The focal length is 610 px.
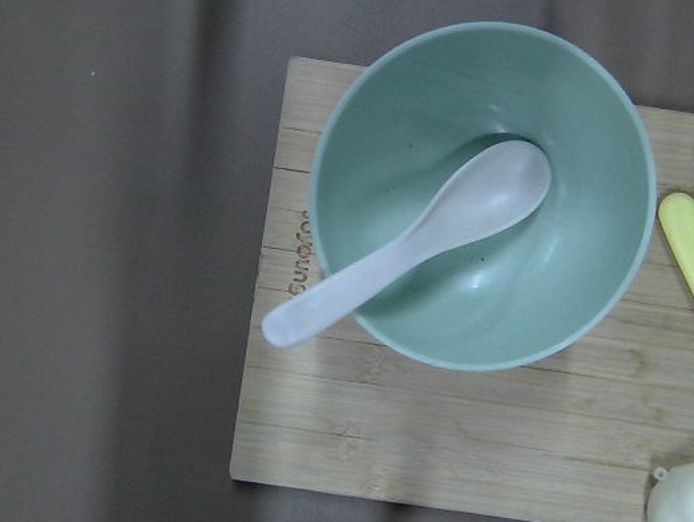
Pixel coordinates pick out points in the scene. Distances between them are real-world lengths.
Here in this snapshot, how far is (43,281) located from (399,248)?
0.738 feet

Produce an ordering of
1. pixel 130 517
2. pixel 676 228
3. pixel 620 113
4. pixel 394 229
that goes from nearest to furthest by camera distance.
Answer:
pixel 620 113 < pixel 394 229 < pixel 676 228 < pixel 130 517

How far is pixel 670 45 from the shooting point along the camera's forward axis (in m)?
0.346

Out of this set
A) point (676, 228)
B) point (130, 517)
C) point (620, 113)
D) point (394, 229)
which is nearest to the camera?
point (620, 113)

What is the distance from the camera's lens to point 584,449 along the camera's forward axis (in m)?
0.338

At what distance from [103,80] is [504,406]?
29.4 cm

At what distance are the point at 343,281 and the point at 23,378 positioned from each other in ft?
0.751

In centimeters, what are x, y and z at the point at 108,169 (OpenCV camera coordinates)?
(-13.7, -5.2, 35.8)

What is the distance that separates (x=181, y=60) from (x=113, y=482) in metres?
0.245

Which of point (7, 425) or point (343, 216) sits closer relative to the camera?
point (343, 216)

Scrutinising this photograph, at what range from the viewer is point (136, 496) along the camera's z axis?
0.356 m

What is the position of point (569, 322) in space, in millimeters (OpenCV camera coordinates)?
(92, 25, 250)

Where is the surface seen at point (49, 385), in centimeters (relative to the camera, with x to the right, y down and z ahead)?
(-17.0, 7.1, 35.8)

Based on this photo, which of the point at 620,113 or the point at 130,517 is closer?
the point at 620,113

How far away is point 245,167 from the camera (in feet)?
1.165

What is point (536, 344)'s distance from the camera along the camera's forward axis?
0.251 meters

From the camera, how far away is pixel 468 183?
27.3cm

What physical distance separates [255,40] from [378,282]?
18.9 centimetres

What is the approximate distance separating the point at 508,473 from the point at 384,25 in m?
0.263

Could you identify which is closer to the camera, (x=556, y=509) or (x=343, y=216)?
(x=343, y=216)

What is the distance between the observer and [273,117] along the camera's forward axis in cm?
35.5

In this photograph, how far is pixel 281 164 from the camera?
0.344 m

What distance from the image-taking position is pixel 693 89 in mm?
346
